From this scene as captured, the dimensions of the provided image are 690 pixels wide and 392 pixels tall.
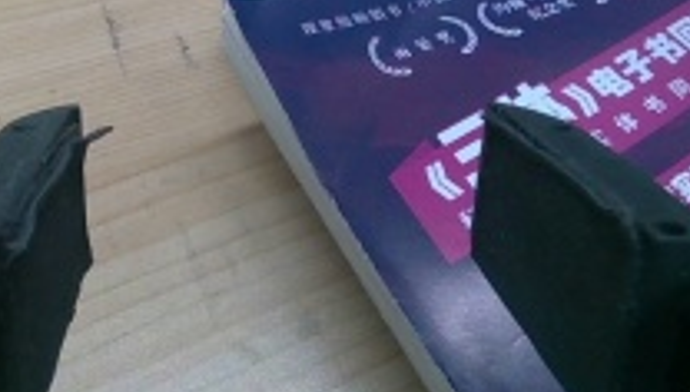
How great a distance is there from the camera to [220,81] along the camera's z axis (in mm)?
224

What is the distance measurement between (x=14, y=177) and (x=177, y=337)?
110 millimetres

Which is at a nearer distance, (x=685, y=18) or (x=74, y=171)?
(x=74, y=171)

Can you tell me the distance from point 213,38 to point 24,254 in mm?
175

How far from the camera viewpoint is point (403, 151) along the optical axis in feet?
0.562

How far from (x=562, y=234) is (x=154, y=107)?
0.154 metres

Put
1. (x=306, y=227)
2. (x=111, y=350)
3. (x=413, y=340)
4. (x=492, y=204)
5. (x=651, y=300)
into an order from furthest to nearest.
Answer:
(x=306, y=227), (x=111, y=350), (x=413, y=340), (x=492, y=204), (x=651, y=300)

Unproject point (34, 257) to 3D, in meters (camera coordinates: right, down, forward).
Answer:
(-0.032, 0.007, 0.072)

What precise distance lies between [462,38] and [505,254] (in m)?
0.104

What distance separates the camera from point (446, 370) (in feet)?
0.463

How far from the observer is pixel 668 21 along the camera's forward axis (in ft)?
0.668

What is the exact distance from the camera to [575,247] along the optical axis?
0.087 m

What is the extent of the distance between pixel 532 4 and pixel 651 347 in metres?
0.142

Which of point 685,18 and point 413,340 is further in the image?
point 685,18

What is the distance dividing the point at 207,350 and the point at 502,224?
9.8 cm

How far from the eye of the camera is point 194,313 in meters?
0.182

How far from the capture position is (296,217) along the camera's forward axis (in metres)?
0.200

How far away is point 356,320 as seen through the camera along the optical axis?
0.610ft

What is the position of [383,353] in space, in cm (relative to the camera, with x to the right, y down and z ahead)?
(0.8, 3.7, 18.2)

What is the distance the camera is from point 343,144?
0.169m

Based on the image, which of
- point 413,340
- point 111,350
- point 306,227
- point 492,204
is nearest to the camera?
point 492,204

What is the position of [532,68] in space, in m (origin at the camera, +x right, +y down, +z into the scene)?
(0.046, -0.033, 0.191)

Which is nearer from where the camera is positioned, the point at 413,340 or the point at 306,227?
the point at 413,340
